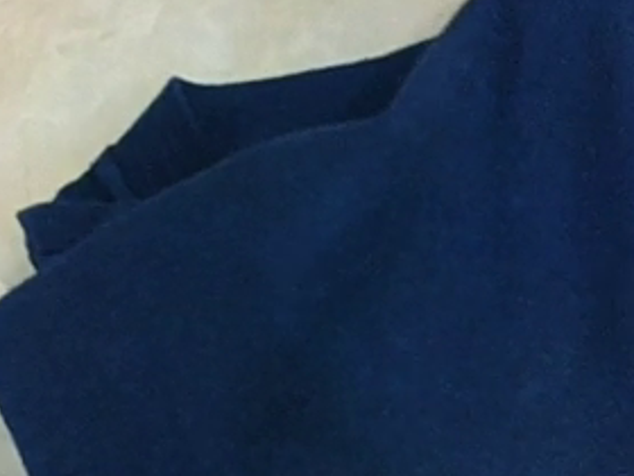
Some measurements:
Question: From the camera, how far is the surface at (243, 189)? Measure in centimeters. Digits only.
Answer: 15.4

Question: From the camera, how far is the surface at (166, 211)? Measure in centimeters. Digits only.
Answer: 15.2

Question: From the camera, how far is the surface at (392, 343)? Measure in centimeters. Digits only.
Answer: 13.9

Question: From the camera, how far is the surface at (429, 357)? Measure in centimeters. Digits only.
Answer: 13.7

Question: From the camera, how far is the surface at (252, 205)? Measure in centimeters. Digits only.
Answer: 15.2

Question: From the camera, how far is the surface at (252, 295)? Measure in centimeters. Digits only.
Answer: 14.5

